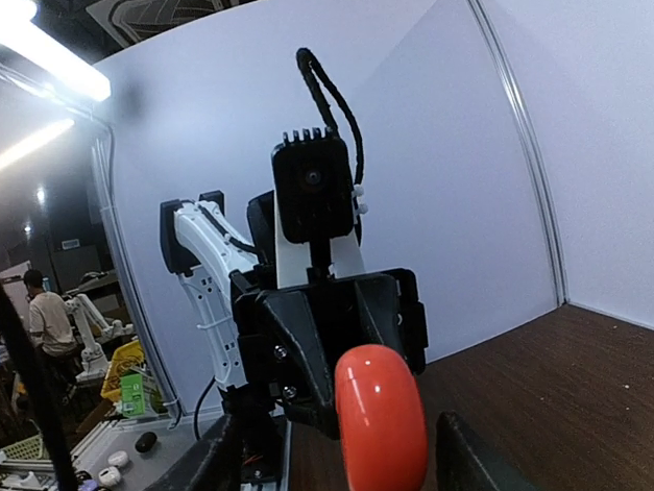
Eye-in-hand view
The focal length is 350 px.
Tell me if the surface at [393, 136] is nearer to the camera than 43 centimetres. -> no
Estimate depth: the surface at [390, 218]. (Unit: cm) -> about 76.4 centimetres
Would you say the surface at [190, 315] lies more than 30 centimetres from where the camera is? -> yes
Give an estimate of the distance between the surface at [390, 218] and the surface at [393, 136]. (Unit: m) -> about 0.186 metres
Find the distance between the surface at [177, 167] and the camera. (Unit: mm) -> about 726 millimetres
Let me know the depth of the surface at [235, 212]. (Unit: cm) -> about 73.7 centimetres
